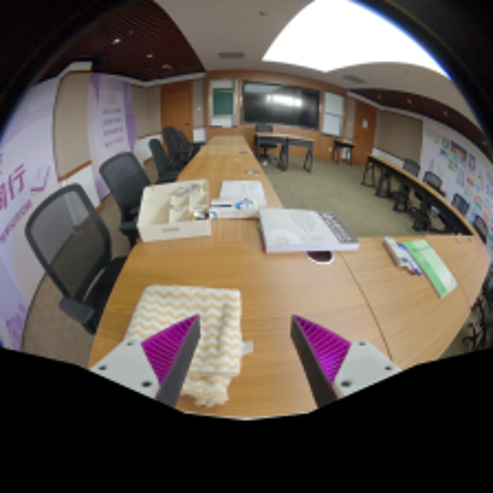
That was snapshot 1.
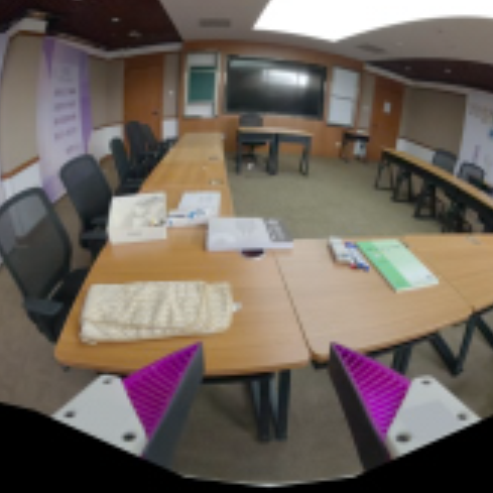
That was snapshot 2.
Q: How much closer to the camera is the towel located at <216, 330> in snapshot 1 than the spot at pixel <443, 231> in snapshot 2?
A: 103.1 in.
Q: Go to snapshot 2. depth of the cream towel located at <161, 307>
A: 22.8 in.
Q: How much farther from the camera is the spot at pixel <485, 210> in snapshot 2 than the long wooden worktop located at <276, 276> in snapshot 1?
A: 59.5 in.
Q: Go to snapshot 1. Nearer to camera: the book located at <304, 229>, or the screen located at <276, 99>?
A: The book.
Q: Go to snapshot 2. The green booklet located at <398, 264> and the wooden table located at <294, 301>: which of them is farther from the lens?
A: The green booklet.
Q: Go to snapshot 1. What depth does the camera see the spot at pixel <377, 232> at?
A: 82.1 in.
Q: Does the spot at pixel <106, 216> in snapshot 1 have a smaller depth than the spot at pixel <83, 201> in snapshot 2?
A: No.
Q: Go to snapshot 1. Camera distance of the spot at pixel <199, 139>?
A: 189.8 in.
